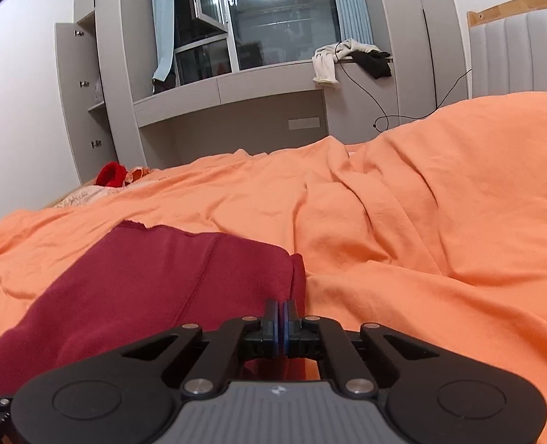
At what distance from the camera does the maroon garment at pixel (x=147, y=280) appear (inches)?
7.7 inches
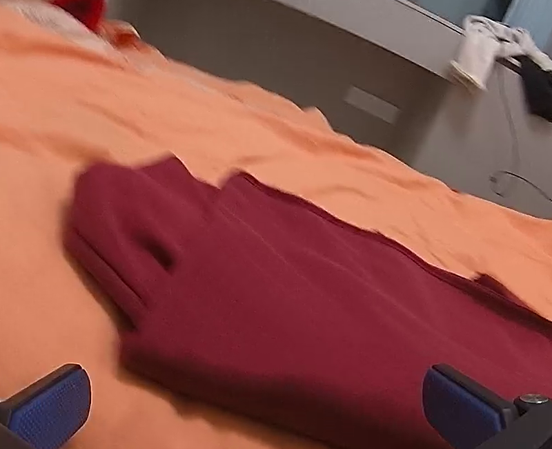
At what distance from the camera does pixel (x=434, y=19) appear (inches)?
69.3 inches
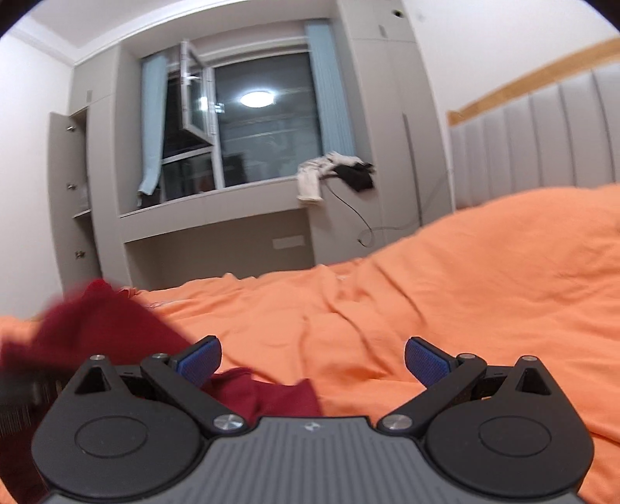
At what distance from the camera does pixel (x=474, y=312) appear (inches)?
13.7 inches
